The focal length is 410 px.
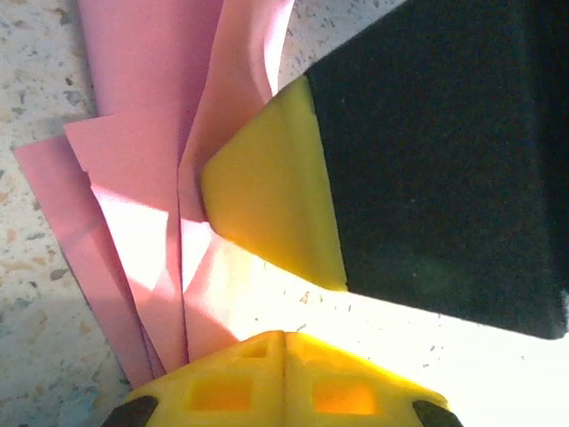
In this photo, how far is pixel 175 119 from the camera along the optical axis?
93 millimetres

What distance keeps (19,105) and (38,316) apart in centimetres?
4.0

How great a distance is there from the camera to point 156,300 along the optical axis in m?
0.09

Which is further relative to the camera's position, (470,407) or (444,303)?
(470,407)

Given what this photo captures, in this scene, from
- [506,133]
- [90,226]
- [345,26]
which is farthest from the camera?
[345,26]

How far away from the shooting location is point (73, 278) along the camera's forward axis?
77mm

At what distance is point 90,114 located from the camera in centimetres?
8.3

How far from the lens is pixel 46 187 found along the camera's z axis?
7.6 centimetres

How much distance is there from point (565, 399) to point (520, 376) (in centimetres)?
3.8

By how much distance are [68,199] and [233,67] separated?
52mm

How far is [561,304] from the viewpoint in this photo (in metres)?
0.06

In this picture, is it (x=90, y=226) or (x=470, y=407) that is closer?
(x=90, y=226)

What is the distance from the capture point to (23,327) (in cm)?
7.1

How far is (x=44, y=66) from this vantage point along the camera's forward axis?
0.08 m

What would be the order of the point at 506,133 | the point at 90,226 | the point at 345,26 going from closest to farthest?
the point at 506,133 < the point at 90,226 < the point at 345,26

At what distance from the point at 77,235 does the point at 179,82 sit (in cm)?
4.2

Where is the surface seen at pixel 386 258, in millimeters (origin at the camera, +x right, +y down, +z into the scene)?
(16, 7, 63)

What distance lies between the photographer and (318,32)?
5.00 inches

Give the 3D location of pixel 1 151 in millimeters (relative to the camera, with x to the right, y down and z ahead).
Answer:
(-52, -11, 73)

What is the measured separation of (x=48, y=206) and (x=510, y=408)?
16.7 cm

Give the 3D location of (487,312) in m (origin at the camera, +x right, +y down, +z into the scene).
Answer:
(0.030, 0.015, 0.061)

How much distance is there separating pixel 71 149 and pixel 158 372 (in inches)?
1.90

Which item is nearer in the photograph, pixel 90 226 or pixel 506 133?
pixel 506 133
